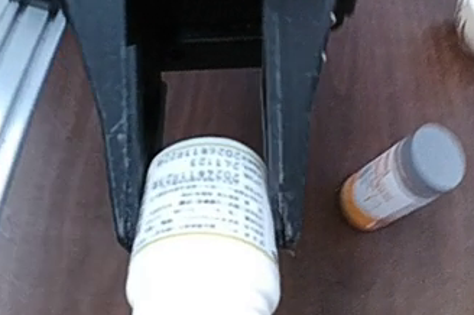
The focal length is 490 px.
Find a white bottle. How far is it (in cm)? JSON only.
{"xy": [204, 272], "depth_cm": 8.8}
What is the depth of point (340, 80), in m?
0.483
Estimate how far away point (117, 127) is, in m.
0.118
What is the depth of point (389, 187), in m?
0.346
